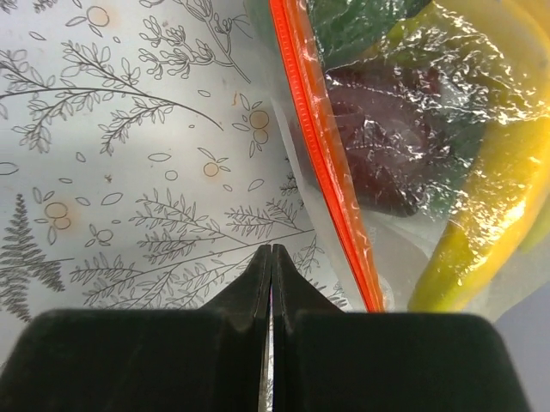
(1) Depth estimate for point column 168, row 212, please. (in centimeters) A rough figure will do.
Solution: Depth: 18 cm.
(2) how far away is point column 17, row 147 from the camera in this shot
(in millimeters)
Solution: I'd estimate 148 mm.
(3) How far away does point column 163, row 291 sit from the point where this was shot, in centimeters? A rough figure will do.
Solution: The depth is 19 cm.
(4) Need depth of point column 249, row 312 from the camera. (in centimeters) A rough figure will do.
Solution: Around 8 cm.
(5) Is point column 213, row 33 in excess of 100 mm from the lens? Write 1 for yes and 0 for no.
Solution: 1
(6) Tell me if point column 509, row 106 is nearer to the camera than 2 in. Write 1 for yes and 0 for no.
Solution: 0
